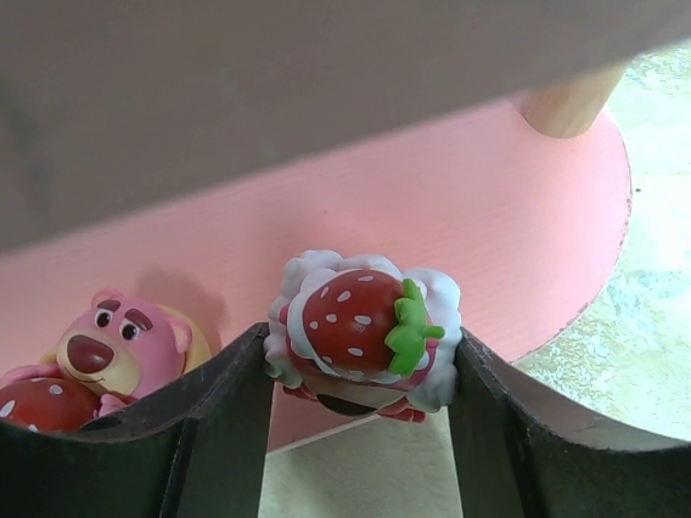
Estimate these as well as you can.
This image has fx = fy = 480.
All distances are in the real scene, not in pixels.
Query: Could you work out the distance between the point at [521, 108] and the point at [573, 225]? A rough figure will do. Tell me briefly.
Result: It comes to 0.06 m.
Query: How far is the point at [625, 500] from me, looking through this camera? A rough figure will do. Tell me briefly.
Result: Roughly 0.05 m from the viewpoint.
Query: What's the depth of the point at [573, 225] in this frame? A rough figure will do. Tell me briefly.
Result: Approximately 0.18 m.
